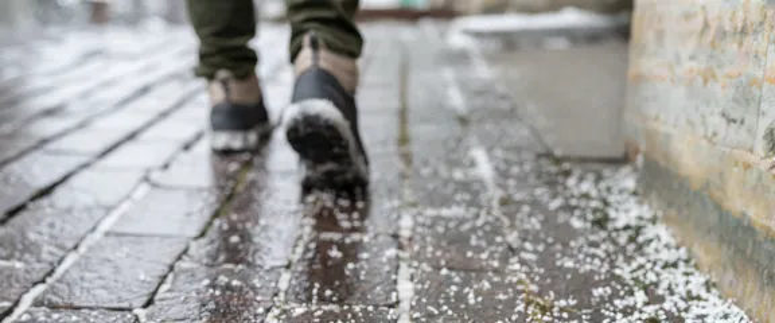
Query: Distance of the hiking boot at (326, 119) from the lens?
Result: 1.48 m
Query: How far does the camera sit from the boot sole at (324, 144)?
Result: 1.52 m
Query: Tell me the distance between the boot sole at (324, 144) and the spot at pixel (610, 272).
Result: 0.43 m
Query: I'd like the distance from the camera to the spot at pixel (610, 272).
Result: 1.35 m
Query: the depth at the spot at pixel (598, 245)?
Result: 1.43 m
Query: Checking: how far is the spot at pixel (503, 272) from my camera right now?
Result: 1.35 m
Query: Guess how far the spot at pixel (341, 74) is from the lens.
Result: 1.59 m
